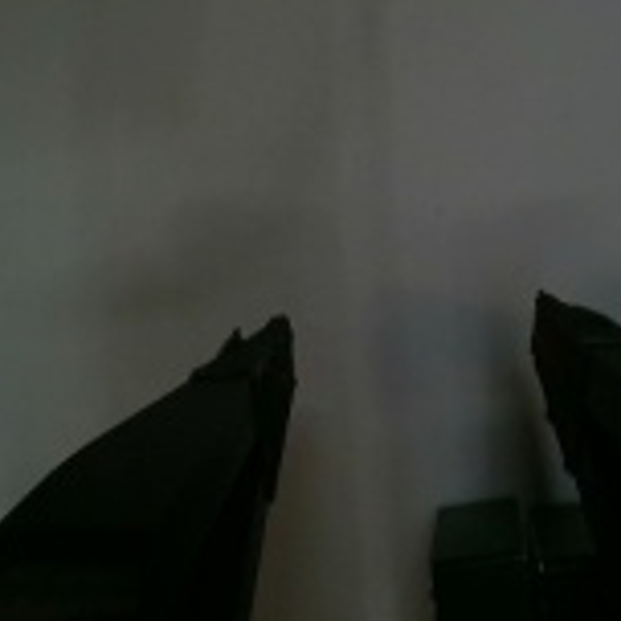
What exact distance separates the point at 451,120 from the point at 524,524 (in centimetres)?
7.9

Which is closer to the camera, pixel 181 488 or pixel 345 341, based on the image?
pixel 181 488

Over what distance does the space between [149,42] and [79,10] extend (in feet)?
0.078

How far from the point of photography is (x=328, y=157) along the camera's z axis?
17.5 cm

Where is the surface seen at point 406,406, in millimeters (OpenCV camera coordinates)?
(25, 19, 169)

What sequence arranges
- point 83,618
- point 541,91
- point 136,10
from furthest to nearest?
point 136,10
point 541,91
point 83,618

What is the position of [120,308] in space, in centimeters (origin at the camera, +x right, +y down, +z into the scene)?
(-5.3, -0.1, 18.9)

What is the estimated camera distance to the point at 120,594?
0.074 meters

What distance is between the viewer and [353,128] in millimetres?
173

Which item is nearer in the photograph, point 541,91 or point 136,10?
point 541,91

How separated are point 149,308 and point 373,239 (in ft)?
0.214

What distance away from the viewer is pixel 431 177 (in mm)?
168

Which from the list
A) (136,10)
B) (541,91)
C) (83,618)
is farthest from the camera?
(136,10)

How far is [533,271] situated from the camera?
0.531 ft

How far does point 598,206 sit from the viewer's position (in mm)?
158

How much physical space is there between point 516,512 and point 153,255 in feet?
0.364

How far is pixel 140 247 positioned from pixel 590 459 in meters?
0.127

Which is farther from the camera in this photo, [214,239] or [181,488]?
[214,239]

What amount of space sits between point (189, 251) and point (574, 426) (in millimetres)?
109

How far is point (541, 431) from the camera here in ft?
0.528

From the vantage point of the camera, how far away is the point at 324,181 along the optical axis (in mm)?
175

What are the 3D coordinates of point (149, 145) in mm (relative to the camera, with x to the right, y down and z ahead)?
(-46, -36, 188)

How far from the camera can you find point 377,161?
0.172 m
